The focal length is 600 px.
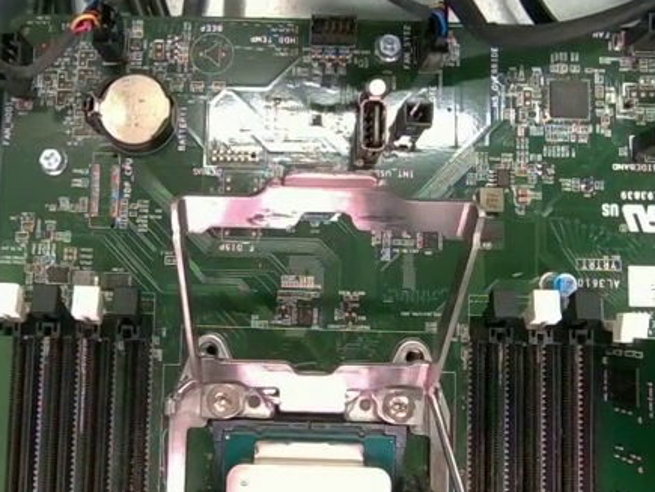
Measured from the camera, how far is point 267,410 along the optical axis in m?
0.16

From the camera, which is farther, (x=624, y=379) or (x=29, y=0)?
(x=29, y=0)

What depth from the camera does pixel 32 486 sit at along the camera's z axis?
15.2 centimetres

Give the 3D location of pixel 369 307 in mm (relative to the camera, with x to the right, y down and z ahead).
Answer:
(11, 17, 168)

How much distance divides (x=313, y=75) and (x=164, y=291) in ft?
0.25

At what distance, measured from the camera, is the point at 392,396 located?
0.16 metres

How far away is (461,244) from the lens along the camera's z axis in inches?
6.74

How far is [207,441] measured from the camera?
0.518 ft

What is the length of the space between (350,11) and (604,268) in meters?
0.11

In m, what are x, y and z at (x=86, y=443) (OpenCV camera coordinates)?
(-0.065, 0.054, 0.155)

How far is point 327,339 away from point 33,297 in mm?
78

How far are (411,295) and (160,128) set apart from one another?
84 millimetres

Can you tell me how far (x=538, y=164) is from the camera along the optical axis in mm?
176

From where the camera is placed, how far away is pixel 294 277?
167mm

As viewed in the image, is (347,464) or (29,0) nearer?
(347,464)

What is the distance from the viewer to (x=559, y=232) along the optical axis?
0.17 m

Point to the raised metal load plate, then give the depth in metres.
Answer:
[319, 223], 0.169 metres
